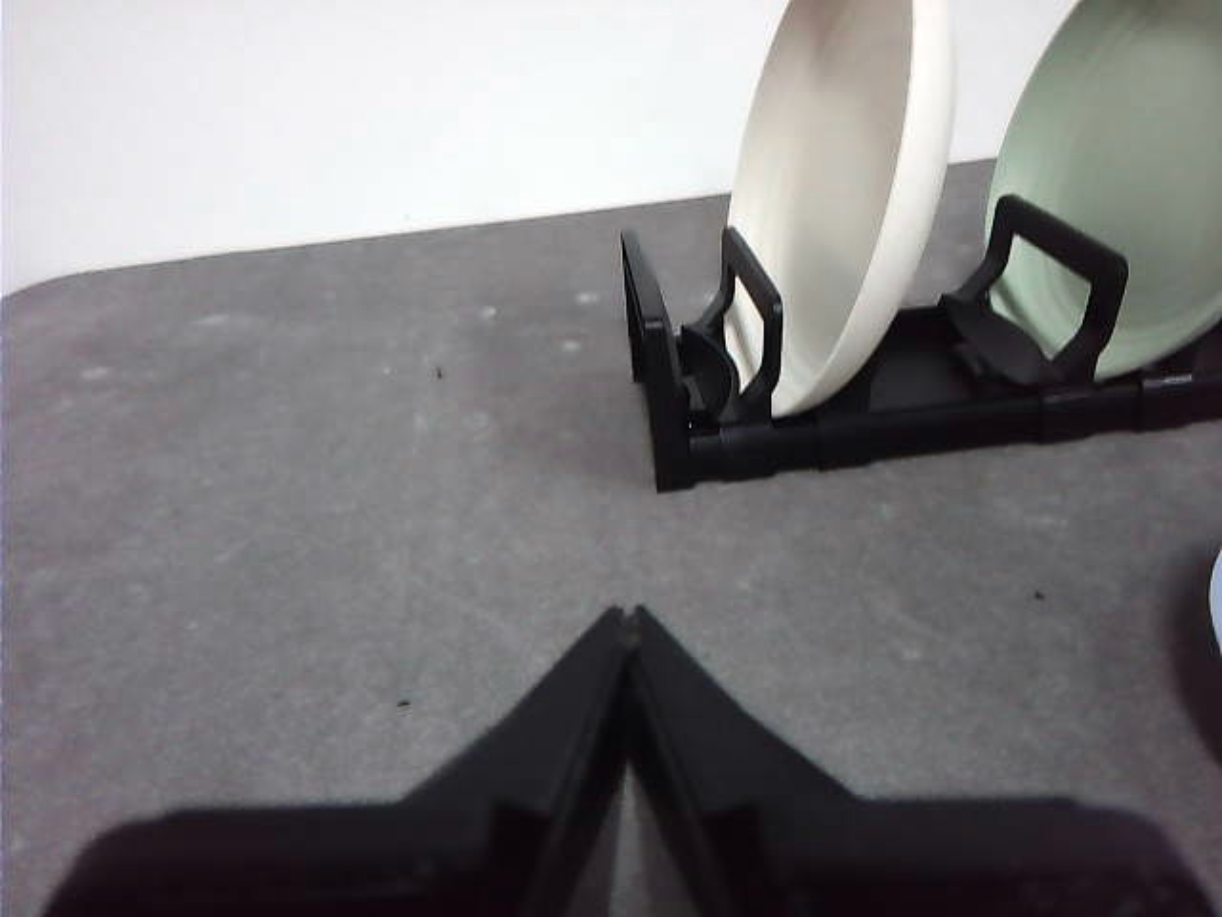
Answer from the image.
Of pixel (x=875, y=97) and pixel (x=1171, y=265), pixel (x=875, y=97) is higher.
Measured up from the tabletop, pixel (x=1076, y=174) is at 3 in.
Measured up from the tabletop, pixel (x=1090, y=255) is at 3 in.
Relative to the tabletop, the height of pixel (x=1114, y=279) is 3 in.
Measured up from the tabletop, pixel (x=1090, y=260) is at 3 in.
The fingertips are 5 in off the tabletop.
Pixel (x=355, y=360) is 0 in above the tabletop.
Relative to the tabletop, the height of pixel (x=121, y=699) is 0 in.
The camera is 8 in above the tabletop.
